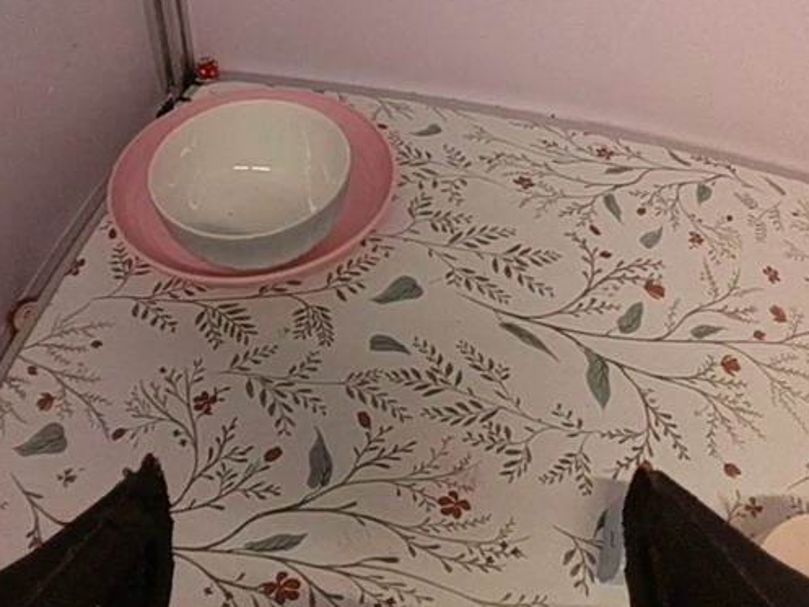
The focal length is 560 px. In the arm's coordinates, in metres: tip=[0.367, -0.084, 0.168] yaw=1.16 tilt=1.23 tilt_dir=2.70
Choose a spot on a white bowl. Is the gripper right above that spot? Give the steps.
White bowl: at (248, 178)
Going straight down, the gripper lands at: (369, 602)
Gap right in the image ≈ -0.085 m
Gap up in the image ≈ 0.236 m
Image right, in the arm's axes = (cos(yaw), sin(yaw)) = (cos(1.16), sin(1.16)) = (0.399, 0.917)
Image up, in the arm's axes = (-sin(yaw), cos(yaw)) = (-0.917, 0.399)
Move = gap right × image right + gap up × image up = -0.085 × (0.399, 0.917) + 0.236 × (-0.917, 0.399) = (-0.250, 0.016) m
New position = tip + move = (0.367, -0.084) + (-0.250, 0.016) = (0.117, -0.068) m
Distance to move = √((-0.250)² + 0.016²) = 0.251 m
Lined up (within 0.02 m)? 0.251 ≥ 0.02, so no
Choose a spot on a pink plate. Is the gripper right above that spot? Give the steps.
Pink plate: at (371, 186)
Going straight down, the gripper lands at: (369, 602)
Gap right in the image ≈ -0.006 m
Gap up in the image ≈ 0.247 m
Image right, in the arm's axes = (cos(yaw), sin(yaw)) = (cos(1.16), sin(1.16)) = (0.399, 0.917)
Image up, in the arm's axes = (-sin(yaw), cos(yaw)) = (-0.917, 0.399)
Move = gap right × image right + gap up × image up = -0.006 × (0.399, 0.917) + 0.247 × (-0.917, 0.399) = (-0.229, 0.093) m
New position = tip + move = (0.367, -0.084) + (-0.229, 0.093) = (0.138, 0.009) m
Distance to move = √((-0.229)² + 0.093²) = 0.247 m
Lined up (within 0.02 m)? 0.247 ≥ 0.02, so no
